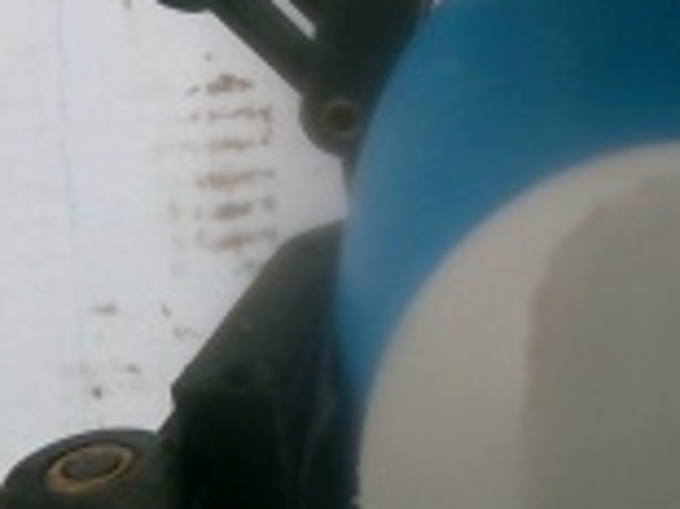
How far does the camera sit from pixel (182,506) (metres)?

Somewhere near 0.071 metres.

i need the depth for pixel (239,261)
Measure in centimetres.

The camera is 36.1 centimetres from pixel (239,261).

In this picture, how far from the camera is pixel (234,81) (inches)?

It's 14.0 inches away.

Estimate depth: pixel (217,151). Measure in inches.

Roughly 14.2 inches from the viewpoint.

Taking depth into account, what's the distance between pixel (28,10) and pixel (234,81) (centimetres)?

About 8.0 centimetres.

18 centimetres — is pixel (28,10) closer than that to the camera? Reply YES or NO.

NO

